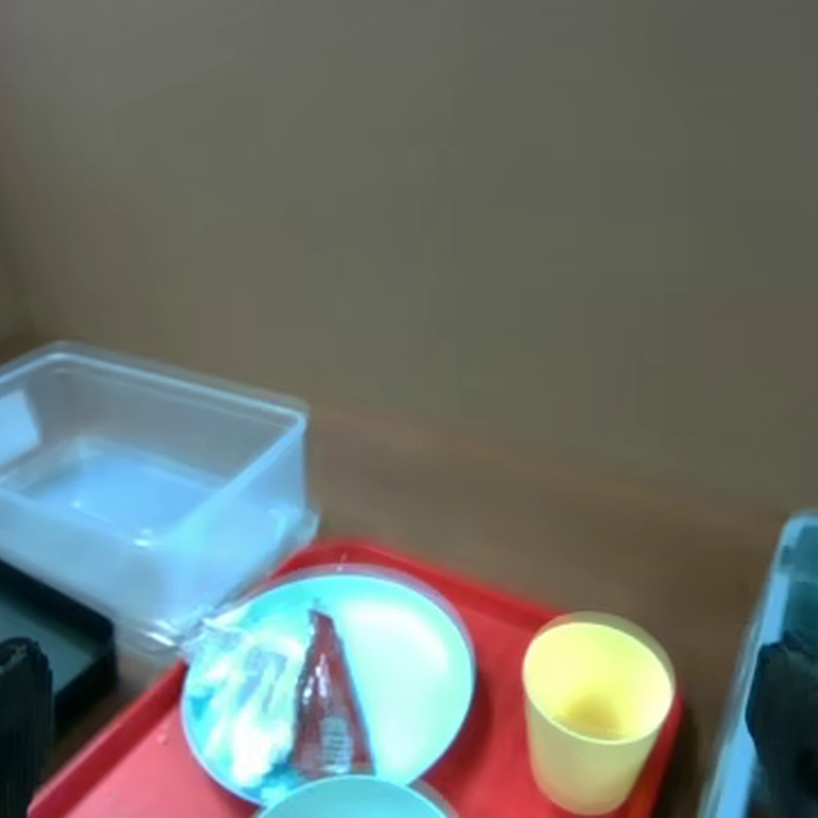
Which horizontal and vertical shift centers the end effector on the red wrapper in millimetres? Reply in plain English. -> Go 40 millimeters to the left and 281 millimeters down.
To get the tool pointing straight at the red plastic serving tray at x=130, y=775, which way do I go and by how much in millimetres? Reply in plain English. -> Approximately 163 millimeters to the left and 313 millimeters down.
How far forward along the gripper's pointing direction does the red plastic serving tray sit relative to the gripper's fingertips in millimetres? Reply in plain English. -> 236 millimeters ahead.
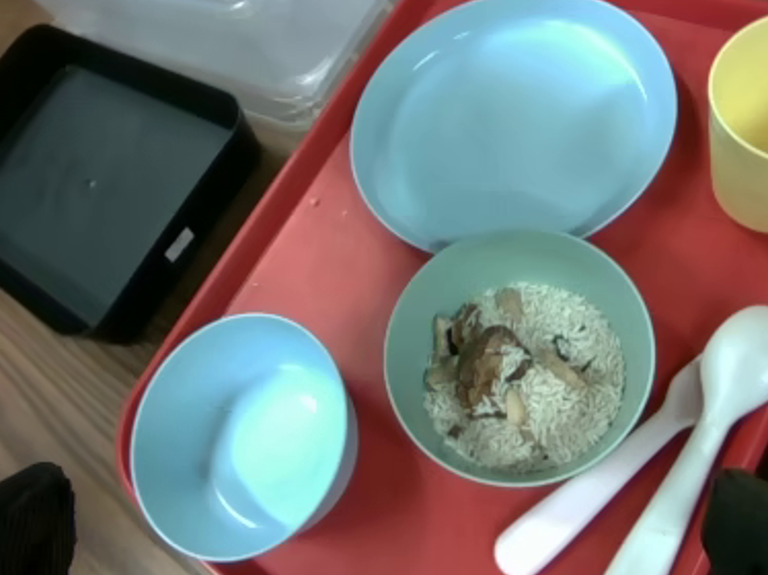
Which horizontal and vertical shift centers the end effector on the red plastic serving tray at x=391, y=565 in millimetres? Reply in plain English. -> Go 1 millimeter to the right and 197 millimeters down.
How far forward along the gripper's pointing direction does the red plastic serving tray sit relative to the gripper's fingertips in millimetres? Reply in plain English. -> 156 millimeters ahead.
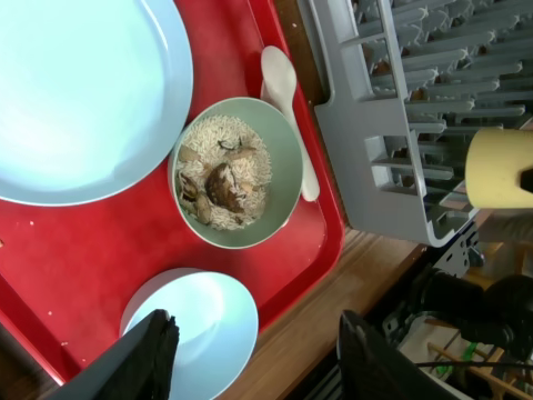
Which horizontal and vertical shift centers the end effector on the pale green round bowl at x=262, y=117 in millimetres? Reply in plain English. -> Go 5 millimeters to the right and 2 millimeters up.
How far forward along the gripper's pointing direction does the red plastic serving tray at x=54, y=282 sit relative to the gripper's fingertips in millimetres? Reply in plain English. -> 142 millimeters ahead.
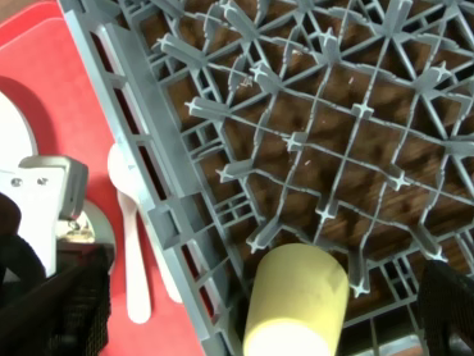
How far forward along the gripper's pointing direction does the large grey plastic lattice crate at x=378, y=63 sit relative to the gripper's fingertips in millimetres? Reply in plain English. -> 267 millimeters ahead.
